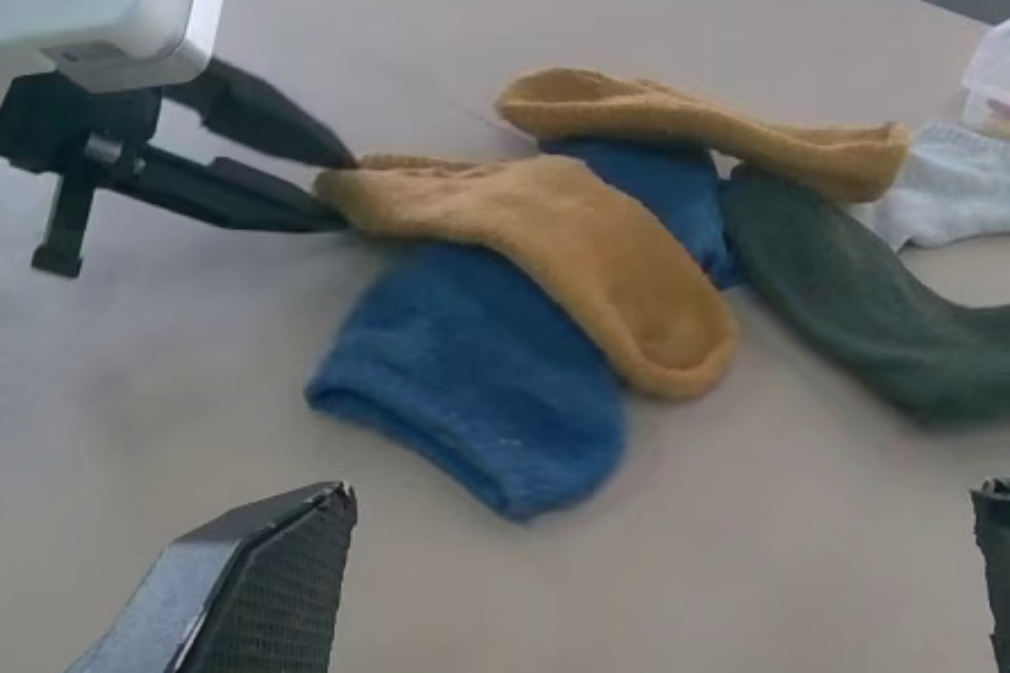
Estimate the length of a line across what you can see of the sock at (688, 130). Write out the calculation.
Actual size ~ 16.6 cm
Endpoints: (500, 97), (897, 168)
Apparent size = sqrt((897 - 500)**2 + (168 - 97)**2) = 403 px
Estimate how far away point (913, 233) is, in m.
0.37
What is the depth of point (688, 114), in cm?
36.0
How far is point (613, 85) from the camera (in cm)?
39.2
